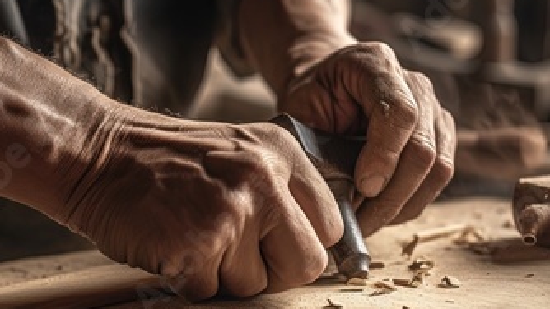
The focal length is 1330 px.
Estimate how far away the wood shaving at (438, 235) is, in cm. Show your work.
Edge pixels: (401, 254), (468, 224)
Actual size ≈ 4.1 cm
Size in the image = √((468 - 401)² + (254 - 224)²) = 73 px
Depth = focal length × actual size / size in the image = 1330 × 4.1 / 73 = 74.7 cm
